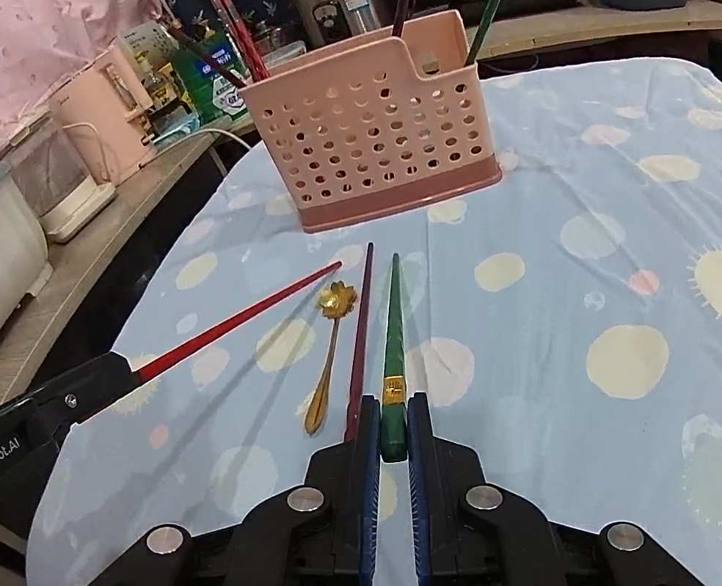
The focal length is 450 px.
Input: Which is nearer in depth, the pink utensil holder at pixel (x=375, y=136) or the maroon chopstick at pixel (x=360, y=334)?
Output: The maroon chopstick
Input: What's the depth to the spot at pixel (x=128, y=2)? No need to be exact.
Output: About 102 centimetres
Input: What's the distance between the spot at pixel (x=170, y=464) and the spot at pixel (x=530, y=244)? No need to be exact.
Output: About 29 centimetres
Input: I'm trying to figure out if the table at pixel (x=650, y=429) or the spot at pixel (x=80, y=103) is closer to the camera. Which?
Output: The table at pixel (x=650, y=429)
